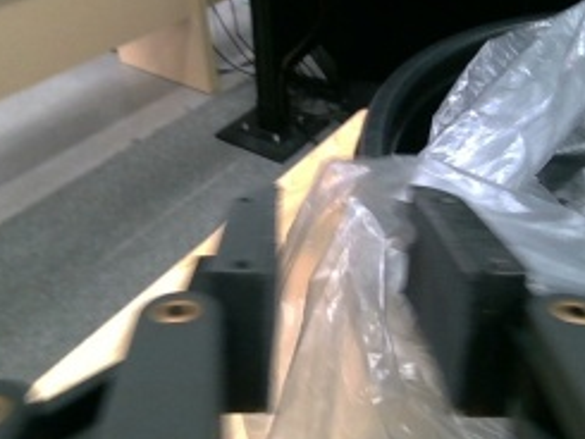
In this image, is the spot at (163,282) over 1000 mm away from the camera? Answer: Nope.
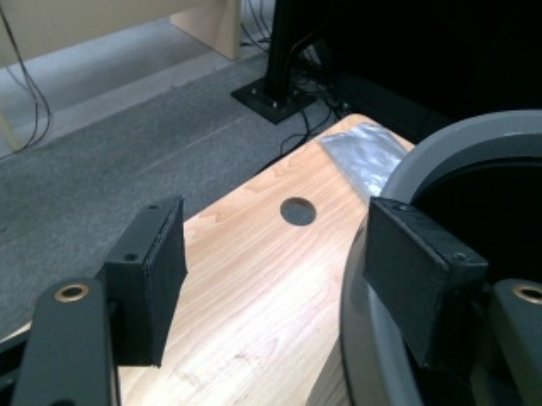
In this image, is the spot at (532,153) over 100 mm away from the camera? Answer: Yep.
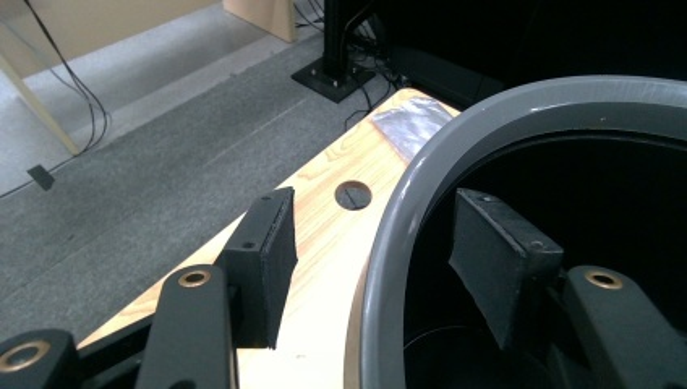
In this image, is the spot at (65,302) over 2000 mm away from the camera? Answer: Nope.
